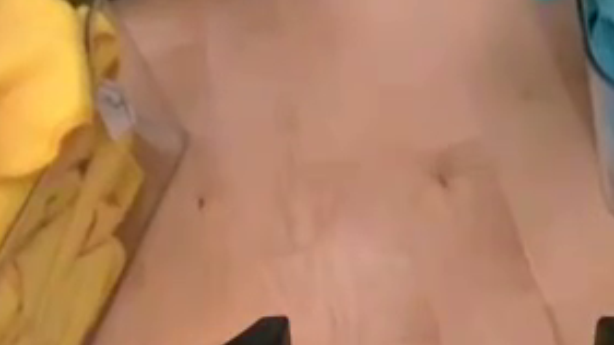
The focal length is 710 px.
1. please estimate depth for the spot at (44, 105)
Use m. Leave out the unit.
0.312
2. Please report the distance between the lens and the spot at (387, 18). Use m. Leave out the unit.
0.417
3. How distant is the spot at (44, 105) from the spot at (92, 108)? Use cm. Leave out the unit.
1.9
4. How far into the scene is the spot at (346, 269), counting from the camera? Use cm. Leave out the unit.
33.5
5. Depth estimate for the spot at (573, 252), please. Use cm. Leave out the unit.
30.1
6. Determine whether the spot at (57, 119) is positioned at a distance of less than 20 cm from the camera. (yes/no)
no
